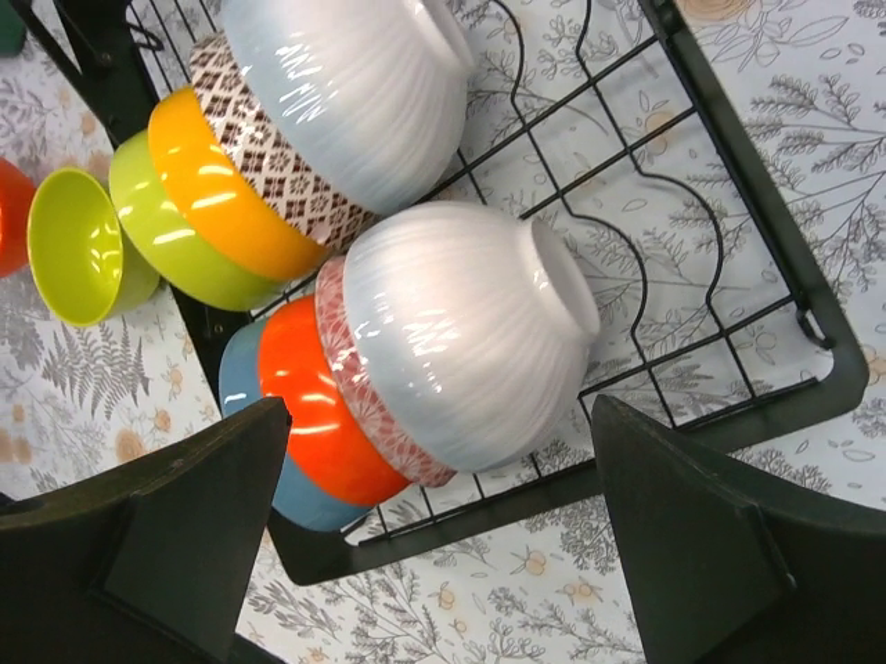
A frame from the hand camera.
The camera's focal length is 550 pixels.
[request] How far left or right of the fingertips is the dish rack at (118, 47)?
[reply] left by 21.5 cm
[request] How far left or right of the fingertips is the white ribbed bowl at (472, 310)?
[reply] right by 1.1 cm
[request] How far left or right of the fingertips is the yellow-green bowl at (93, 277)?
[reply] left by 27.9 cm
[request] How far left or right of the fingertips is the blue bowl at (238, 374)?
[reply] left by 9.0 cm
[request] tcp to the blue bowl at (238, 374) along the approach axis, how far
[reply] 6.1 cm
[request] How far ahead of your fingertips is the dish rack, counting only the way the gripper faces?
[reply] 29.4 cm
[request] Give the along-axis distance from the fingertip plane to the white ribbed bowl at (472, 310).
[reply] 4.5 cm
